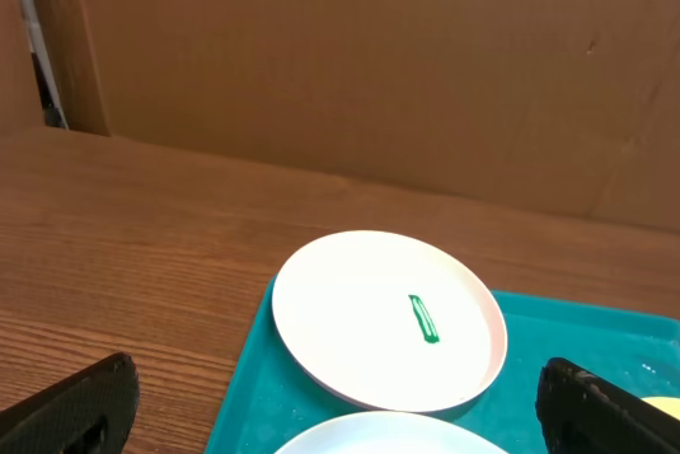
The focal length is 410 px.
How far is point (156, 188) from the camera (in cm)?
51.0
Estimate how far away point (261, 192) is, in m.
0.536
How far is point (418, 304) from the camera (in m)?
0.360
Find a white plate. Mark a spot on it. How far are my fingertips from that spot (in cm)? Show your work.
Where the fingertips would meet: at (335, 376), depth ≈ 9.5 cm
White plate: at (352, 280), depth ≈ 38.0 cm
Forward = object depth - fingertip depth = 38.0 - 9.5 = 28.5 cm
Right of the fingertips ≈ 1.3 cm
Down from the fingertips ≈ 1.2 cm
Straight-line distance = √(forward² + right² + down²) = √(28.5² + 1.3² + 1.2²) = 28.6 cm
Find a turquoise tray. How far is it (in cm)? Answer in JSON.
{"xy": [643, 350], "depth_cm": 36.1}
